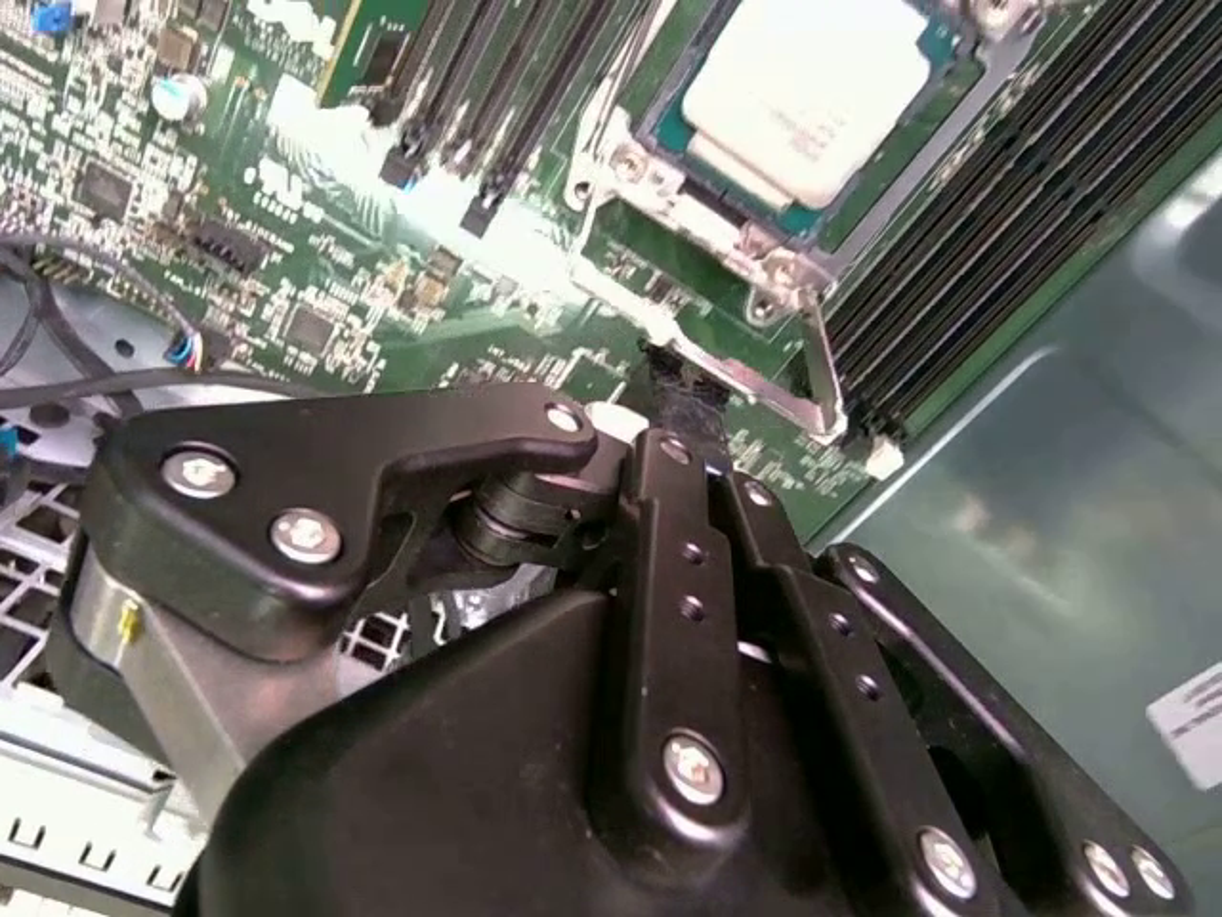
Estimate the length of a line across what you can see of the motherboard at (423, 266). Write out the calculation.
True span ≈ 27.3 cm
Edge pixels: (39, 266), (1087, 266)
Span in pixels = 1087 − 39 = 1048 px
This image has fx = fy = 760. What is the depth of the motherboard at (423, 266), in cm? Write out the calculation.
Distance from the camera = focal length × true span ÷ span in pixels = 760 × 27.3 ÷ 1048 = 19.8 cm
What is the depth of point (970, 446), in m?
0.204
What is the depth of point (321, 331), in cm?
21.0
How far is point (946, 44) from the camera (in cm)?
16.0
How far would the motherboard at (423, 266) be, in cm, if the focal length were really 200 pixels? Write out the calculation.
Distance from the camera = focal length × true span ÷ span in pixels = 200 × 27.3 ÷ 1048 = 5.2 cm
